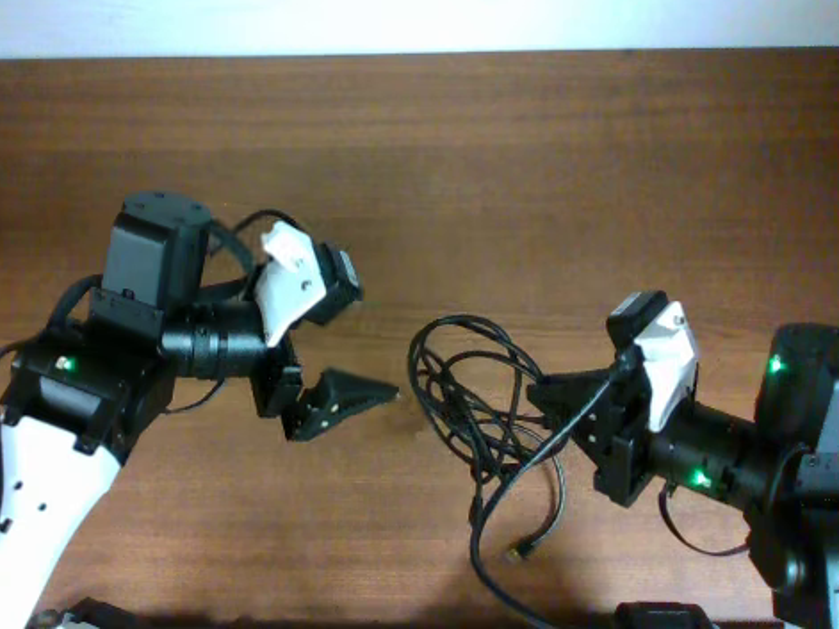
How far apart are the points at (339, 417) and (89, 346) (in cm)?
19.4
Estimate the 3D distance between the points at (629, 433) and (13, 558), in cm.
37.7
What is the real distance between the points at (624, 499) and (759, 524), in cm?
10.0
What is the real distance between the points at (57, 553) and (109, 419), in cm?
8.4
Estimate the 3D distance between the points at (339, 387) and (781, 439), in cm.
27.1
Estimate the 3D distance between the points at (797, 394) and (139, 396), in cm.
38.2
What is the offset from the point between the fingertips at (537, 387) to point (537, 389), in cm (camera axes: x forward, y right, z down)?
-0.6, -0.2, 0.1
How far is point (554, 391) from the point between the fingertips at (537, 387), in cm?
2.4
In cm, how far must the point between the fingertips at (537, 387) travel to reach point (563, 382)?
2.9
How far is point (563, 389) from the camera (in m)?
0.594
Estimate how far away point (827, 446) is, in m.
0.453
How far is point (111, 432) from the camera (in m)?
0.465
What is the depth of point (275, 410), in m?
0.582
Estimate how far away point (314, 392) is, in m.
0.566
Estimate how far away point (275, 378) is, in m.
0.564
